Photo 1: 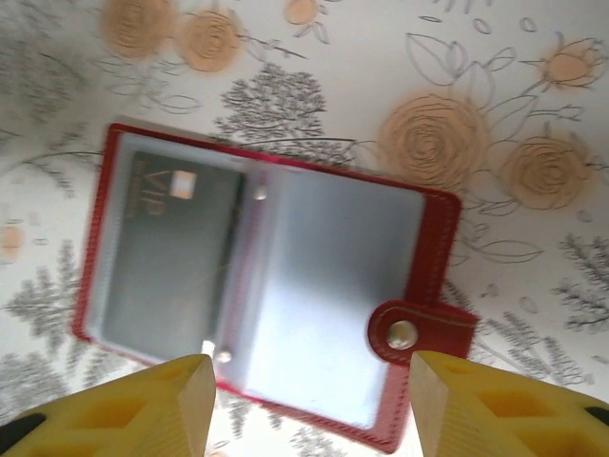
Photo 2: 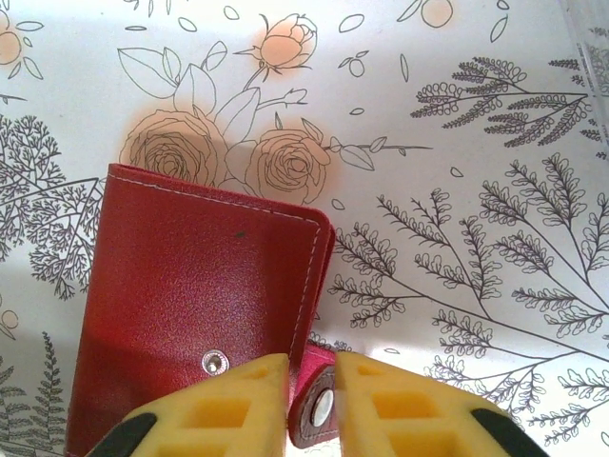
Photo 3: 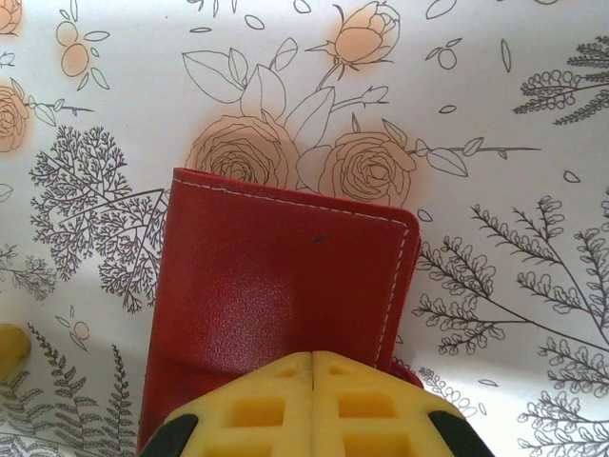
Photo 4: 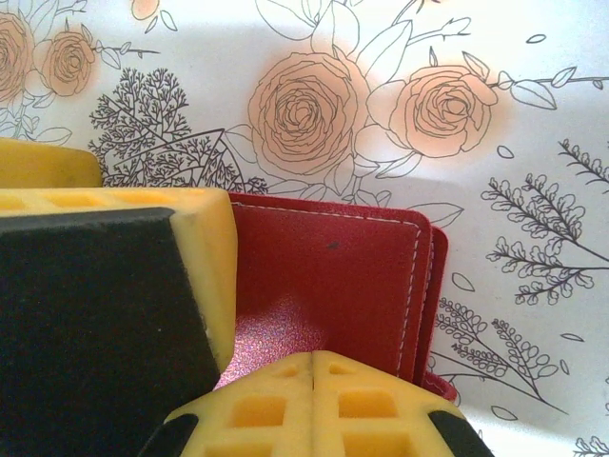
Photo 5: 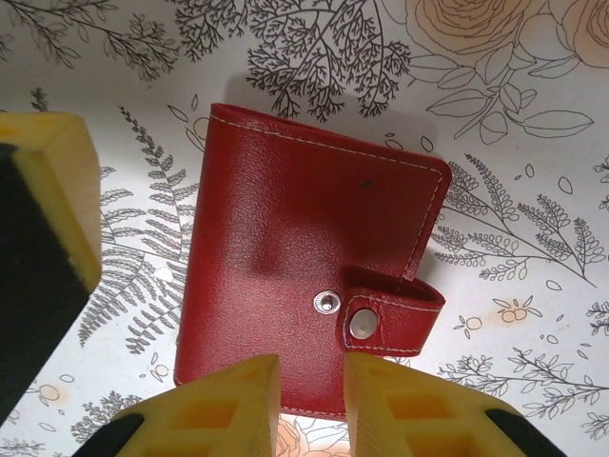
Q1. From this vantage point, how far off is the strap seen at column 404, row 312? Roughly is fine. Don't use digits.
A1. one hundred eighteen millimetres

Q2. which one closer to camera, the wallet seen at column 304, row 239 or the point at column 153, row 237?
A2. the wallet seen at column 304, row 239

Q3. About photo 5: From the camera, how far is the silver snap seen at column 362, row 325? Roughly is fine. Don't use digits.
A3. one hundred fourteen millimetres

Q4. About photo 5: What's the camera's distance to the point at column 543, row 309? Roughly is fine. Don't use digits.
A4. one hundred thirty-six millimetres

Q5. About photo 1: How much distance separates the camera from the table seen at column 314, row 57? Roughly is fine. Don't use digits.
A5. one hundred fifty-three millimetres

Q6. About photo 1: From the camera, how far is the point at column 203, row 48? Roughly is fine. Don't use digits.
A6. one hundred sixty-five millimetres

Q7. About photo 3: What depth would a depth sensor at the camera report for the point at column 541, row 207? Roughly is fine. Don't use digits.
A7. ninety-eight millimetres

